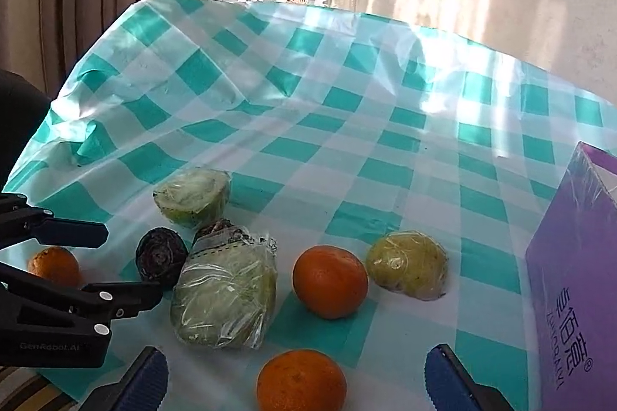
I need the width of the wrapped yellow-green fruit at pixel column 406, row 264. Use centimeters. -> 5.8 centimeters
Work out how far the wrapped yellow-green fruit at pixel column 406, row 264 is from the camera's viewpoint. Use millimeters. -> 233 millimeters
